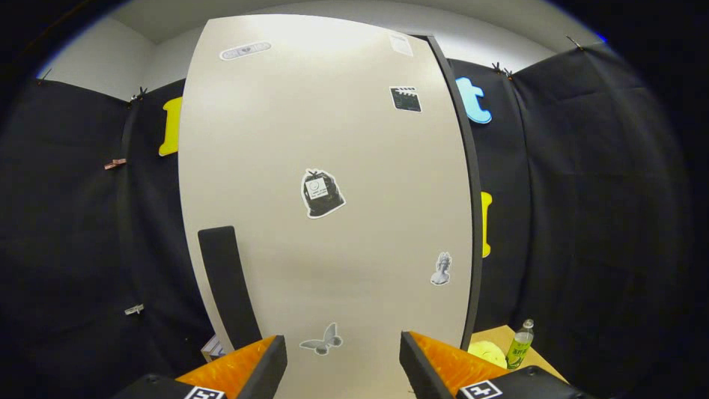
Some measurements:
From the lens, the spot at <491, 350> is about 20.1 in away.
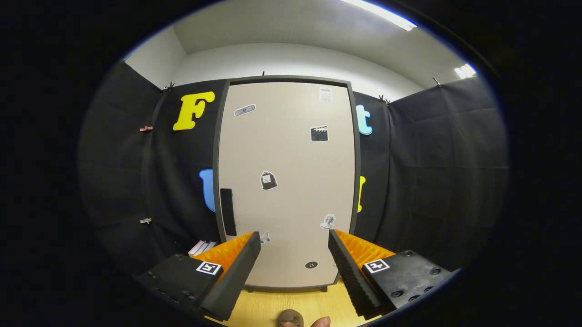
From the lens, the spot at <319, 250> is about 15.9 in away.
